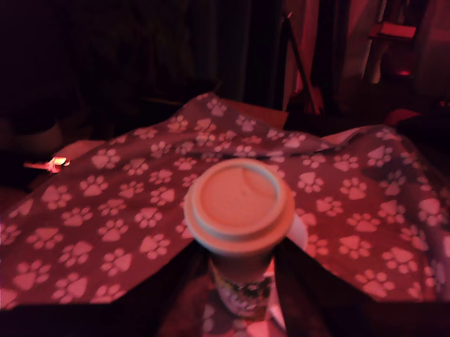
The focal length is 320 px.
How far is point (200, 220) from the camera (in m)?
0.093
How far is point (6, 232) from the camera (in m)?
0.356
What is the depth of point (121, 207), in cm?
39.8
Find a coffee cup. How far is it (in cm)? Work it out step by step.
Pixel: (239, 203)
Edges: (186, 218), (274, 246)
Size in pixels = √((274 - 186)² + (246 - 218)²) = 92 px
Physical size ≈ 2.8 cm
Depth = focal length × physical size / size in pixels = 320 × 2.8 / 92 = 9.7 cm
